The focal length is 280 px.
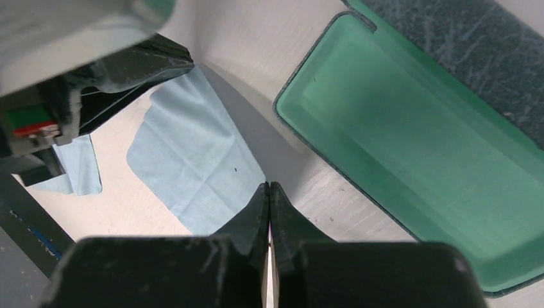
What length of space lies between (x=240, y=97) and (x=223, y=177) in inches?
2.48

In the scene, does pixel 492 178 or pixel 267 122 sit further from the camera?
pixel 267 122

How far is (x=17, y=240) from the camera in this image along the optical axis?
390mm

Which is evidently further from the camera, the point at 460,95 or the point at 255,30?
the point at 255,30

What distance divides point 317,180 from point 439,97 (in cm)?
8.3

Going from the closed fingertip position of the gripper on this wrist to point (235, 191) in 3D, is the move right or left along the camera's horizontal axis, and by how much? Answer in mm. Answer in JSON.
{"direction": "left", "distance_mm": 25}

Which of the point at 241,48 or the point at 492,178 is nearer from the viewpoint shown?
the point at 492,178

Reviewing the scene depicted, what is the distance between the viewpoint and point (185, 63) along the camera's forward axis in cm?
16.6

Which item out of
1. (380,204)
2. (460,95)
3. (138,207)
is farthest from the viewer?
(138,207)

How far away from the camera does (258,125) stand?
187 millimetres

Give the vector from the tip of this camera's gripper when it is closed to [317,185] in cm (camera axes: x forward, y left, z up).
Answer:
(3.3, -3.3, -0.2)

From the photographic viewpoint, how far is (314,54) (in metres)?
0.15

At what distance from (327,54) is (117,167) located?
214 mm

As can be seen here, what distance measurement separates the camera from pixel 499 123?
0.437ft

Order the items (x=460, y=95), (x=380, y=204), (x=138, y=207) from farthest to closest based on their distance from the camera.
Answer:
(x=138, y=207) > (x=380, y=204) > (x=460, y=95)

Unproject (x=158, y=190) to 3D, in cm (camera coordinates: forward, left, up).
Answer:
(24.4, 9.9, -3.2)

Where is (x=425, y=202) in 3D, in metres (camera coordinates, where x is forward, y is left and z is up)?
(0.158, -0.089, -0.028)

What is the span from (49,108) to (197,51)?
0.13m

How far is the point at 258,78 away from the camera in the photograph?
0.580 ft

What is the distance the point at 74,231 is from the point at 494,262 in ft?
1.31

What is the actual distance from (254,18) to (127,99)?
89 millimetres

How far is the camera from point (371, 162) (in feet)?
0.53

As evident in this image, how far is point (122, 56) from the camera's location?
0.351 ft

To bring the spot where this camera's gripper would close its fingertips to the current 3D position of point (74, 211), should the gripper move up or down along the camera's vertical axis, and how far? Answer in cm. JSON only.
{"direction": "down", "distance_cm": 4.7}

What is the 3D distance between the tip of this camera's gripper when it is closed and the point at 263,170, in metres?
0.05

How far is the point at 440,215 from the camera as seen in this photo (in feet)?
0.52

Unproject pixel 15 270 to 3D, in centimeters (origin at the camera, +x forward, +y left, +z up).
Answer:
(42.4, 39.2, -17.9)
